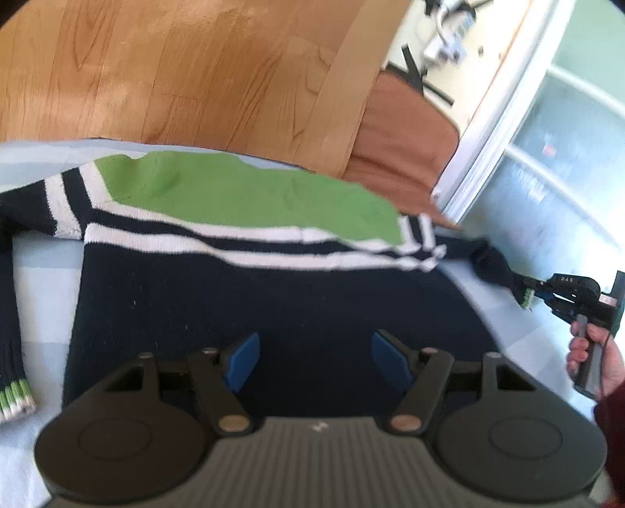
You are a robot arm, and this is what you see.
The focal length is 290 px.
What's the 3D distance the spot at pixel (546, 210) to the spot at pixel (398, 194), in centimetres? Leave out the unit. 36.5
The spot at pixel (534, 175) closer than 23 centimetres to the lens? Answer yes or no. No.
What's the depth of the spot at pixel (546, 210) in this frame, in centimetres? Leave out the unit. 50.7
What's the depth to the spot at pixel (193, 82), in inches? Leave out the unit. 13.2
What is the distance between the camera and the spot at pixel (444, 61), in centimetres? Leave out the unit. 44.4
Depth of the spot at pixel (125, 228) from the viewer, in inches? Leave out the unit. 6.9
